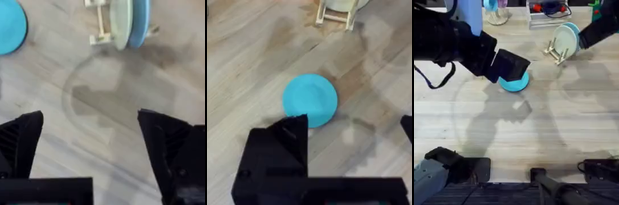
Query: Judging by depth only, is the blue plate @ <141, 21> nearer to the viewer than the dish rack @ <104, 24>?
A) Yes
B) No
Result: A) Yes
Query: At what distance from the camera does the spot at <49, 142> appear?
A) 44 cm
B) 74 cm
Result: A) 44 cm
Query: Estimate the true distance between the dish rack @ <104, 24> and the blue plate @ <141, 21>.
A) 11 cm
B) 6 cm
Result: A) 11 cm
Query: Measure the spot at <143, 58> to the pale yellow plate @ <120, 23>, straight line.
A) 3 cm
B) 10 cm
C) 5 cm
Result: B) 10 cm
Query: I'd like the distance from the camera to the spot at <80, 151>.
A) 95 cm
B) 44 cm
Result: B) 44 cm
